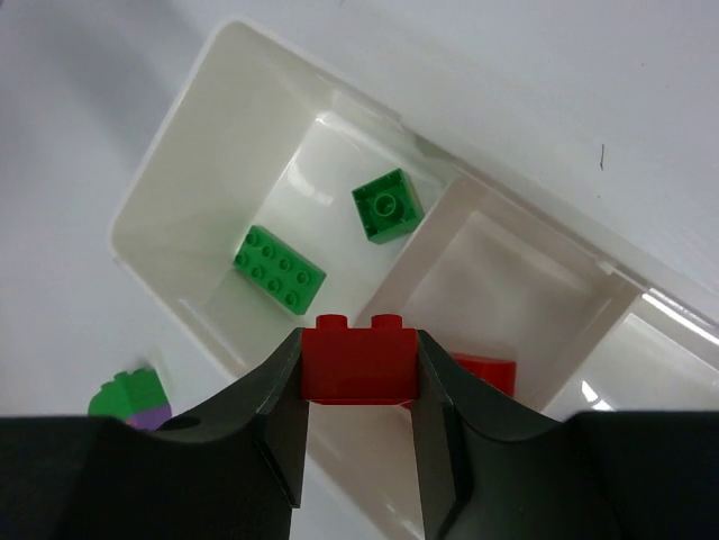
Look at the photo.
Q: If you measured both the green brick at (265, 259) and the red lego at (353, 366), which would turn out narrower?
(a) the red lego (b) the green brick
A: a
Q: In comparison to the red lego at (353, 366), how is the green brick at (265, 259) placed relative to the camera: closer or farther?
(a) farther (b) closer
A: a
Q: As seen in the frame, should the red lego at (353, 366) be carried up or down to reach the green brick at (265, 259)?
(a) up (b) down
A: a
